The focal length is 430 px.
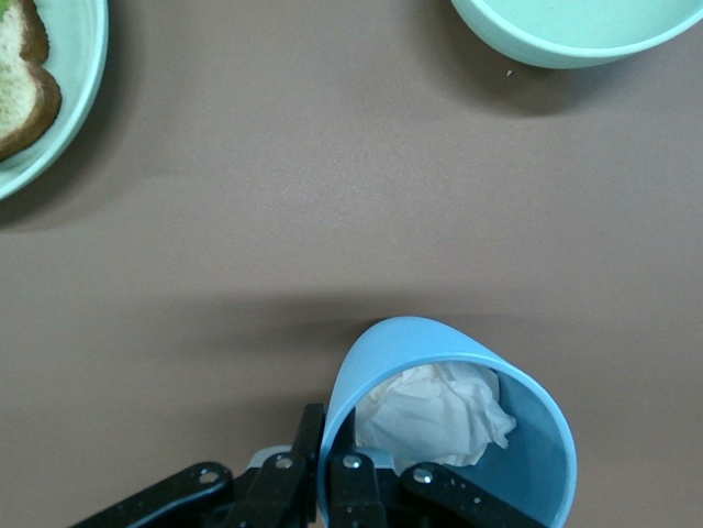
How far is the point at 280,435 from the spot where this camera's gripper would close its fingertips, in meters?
0.080

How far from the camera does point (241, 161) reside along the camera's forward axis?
8.77 inches

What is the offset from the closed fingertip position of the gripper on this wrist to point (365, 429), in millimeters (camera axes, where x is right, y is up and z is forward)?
(14, 0, 1)

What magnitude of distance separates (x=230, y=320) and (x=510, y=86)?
193mm

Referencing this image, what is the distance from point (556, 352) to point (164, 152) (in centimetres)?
23.7

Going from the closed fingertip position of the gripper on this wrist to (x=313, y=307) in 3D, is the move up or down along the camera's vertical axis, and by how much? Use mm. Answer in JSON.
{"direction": "up", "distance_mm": 41}

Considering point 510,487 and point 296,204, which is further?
point 296,204

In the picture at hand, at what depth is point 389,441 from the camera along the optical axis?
0.165m

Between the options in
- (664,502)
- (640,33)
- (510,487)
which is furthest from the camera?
(664,502)

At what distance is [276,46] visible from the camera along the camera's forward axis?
219 mm

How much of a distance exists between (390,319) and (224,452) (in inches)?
4.61

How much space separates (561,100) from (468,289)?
0.112 metres

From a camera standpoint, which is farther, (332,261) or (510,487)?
(332,261)

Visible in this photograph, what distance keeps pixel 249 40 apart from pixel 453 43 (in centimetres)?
10.6

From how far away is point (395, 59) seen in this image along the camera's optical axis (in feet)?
0.724

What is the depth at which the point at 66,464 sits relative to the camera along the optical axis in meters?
0.231

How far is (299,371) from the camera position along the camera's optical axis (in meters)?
0.231

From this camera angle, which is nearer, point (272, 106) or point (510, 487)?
point (510, 487)

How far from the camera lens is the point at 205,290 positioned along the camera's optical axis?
227mm

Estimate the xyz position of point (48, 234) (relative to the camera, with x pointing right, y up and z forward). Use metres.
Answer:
(-0.162, 0.018, 0.223)

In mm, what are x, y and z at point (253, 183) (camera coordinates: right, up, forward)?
(-54, 45, 224)

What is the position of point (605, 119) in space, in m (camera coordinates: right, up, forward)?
(0.134, 0.080, 0.225)

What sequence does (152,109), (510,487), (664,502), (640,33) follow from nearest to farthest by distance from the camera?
(510,487) → (640,33) → (152,109) → (664,502)

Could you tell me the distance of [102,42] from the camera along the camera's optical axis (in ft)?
0.632

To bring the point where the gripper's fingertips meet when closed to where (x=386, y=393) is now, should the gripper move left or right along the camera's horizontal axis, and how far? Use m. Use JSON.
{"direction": "right", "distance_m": 0.022}

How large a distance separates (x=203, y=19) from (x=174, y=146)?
0.220ft

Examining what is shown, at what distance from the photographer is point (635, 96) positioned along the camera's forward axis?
0.737ft
